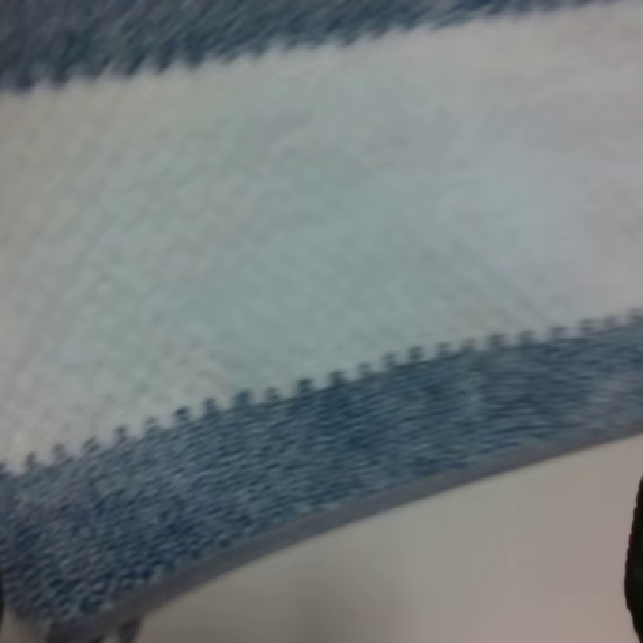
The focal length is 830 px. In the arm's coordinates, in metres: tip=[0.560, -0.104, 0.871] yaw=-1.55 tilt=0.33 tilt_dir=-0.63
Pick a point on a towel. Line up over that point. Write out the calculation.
Towel: at (271, 271)
Where the gripper would land: (215, 384)
Error right in the picture ≈ 0.015 m
Error up in the picture ≈ 0.031 m
Picture right, in the arm's axes = (cos(yaw), sin(yaw)) = (cos(-1.55), sin(-1.55)) = (0.021, -1.000)
Picture up, in the arm's axes = (-sin(yaw), cos(yaw)) = (1.000, 0.021)
Move = error right × picture right + error up × picture up = 0.015 × (0.021, -1.000) + 0.031 × (1.000, 0.021) = (0.031, -0.014) m
Goal = tip + move = (0.560, -0.104) + (0.031, -0.014) = (0.591, -0.118) m
Length of the move = √(0.031² + (-0.014)²) = 0.034 m
Already lined up (within 0.02 m)? 0.034 ≥ 0.02, so no
